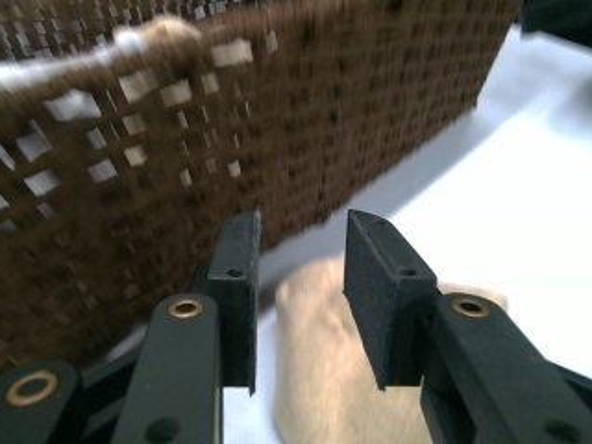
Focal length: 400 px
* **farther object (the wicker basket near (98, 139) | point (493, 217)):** point (493, 217)
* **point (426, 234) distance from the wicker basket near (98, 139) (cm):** 19.5
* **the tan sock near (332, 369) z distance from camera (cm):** 17.4
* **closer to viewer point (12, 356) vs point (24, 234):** point (24, 234)
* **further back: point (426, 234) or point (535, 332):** point (426, 234)
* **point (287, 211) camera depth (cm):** 20.7
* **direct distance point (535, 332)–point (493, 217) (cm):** 7.8
